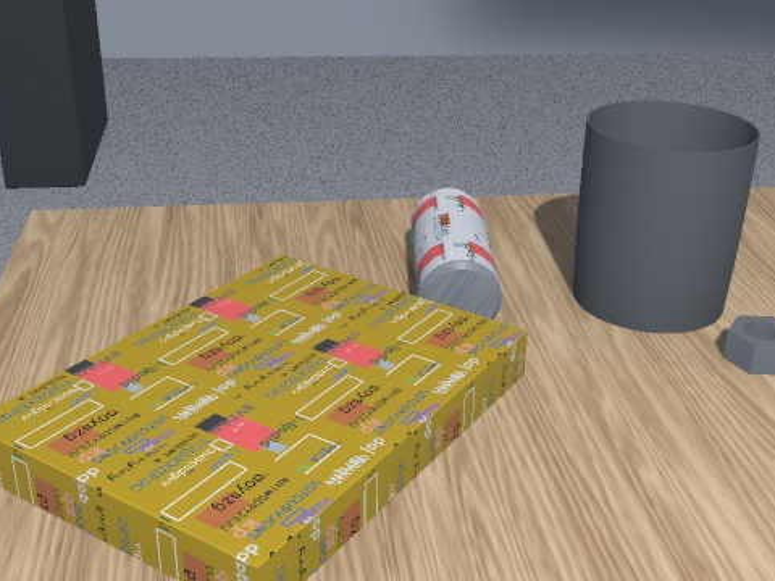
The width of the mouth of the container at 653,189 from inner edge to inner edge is 10.7 centimetres.
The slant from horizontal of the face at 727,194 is 89 deg.
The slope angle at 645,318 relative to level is 87 deg.
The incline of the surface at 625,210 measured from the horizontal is 89 deg.
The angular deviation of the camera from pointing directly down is 63 deg.
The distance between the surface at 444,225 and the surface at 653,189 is 14.1 centimetres.
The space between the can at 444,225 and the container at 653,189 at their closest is 5.7 centimetres.
